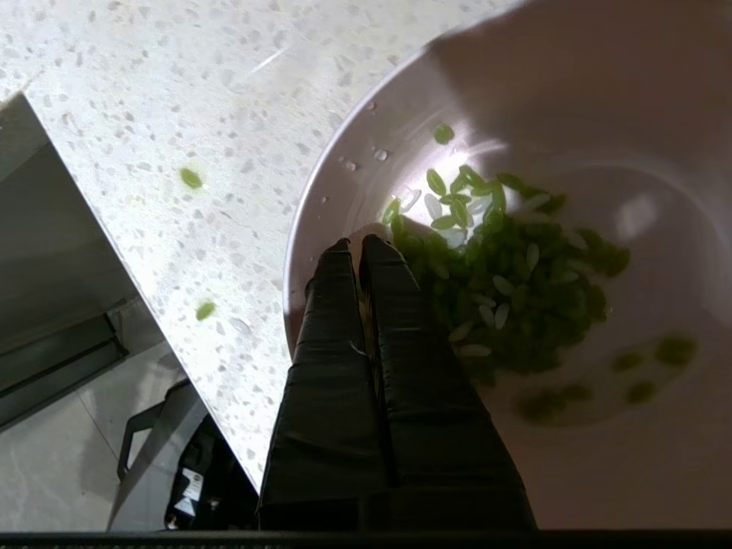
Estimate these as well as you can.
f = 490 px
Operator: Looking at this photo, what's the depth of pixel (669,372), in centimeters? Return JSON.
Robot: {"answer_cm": 16.2}
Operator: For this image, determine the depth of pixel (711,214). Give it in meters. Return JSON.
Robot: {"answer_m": 0.150}
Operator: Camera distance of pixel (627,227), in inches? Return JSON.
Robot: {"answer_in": 6.2}
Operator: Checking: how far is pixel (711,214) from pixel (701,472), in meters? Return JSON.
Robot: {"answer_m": 0.074}
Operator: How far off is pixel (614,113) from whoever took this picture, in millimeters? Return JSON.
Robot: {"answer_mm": 144}
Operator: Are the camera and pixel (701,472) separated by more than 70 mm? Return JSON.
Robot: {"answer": true}
